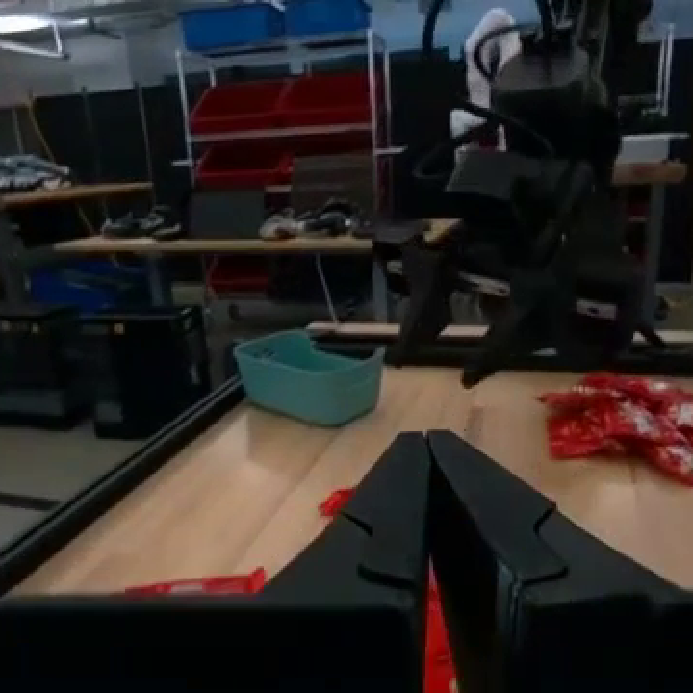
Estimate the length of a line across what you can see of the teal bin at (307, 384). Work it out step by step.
Real size ~ 15.9 cm
Edges: (238, 360), (379, 394)
Apparent size = sqrt((379 - 238)**2 + (394 - 360)**2) = 145 px
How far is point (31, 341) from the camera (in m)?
2.626
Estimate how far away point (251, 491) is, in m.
0.496
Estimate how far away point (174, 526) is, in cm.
45.5
